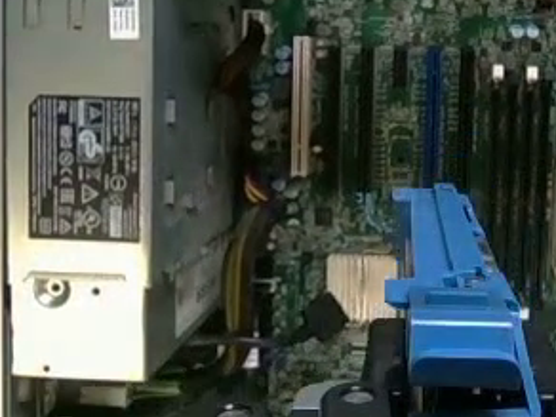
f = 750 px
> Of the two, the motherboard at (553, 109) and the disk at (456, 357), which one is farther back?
the motherboard
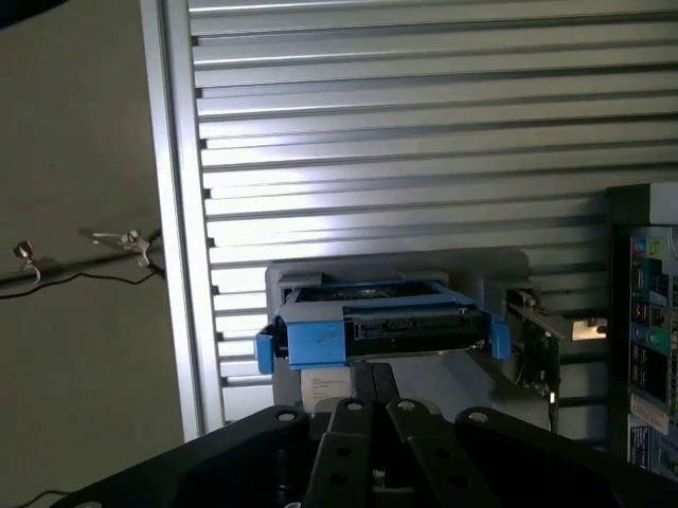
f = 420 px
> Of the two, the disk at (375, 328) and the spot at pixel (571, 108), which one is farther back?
the spot at pixel (571, 108)
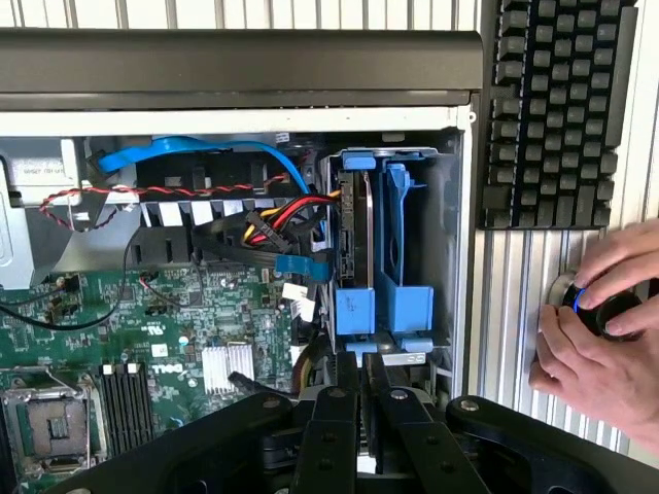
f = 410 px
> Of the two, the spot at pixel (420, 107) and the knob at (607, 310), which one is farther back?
the knob at (607, 310)
